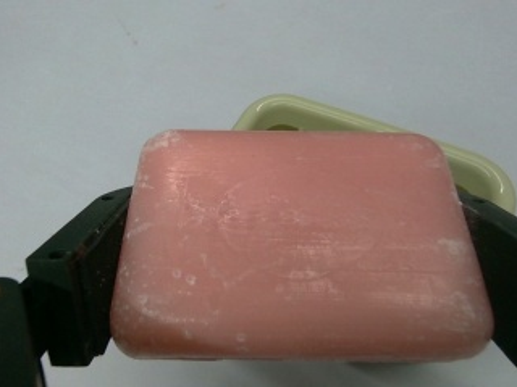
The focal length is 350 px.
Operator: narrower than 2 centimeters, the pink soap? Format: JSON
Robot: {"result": false}
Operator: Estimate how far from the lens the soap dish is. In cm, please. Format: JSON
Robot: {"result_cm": 17.3}
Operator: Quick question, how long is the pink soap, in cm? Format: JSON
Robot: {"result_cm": 7.0}
